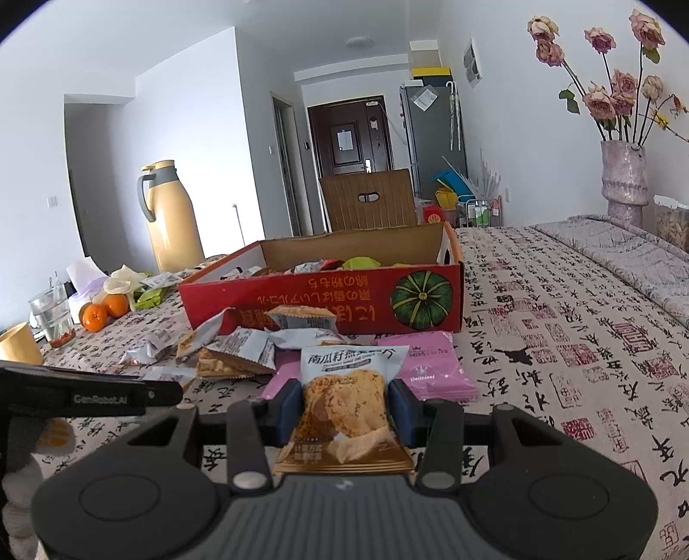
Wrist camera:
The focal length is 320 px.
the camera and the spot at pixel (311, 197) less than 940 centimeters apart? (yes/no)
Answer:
Yes
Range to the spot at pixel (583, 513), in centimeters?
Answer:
3.7 centimeters.
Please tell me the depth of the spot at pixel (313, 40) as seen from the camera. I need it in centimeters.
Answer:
Close to 274.9 centimeters.
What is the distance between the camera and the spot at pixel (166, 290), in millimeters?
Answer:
593 millimeters from the camera.
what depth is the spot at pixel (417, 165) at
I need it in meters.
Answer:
The depth is 2.858 meters.
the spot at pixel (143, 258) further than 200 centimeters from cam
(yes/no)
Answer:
Yes
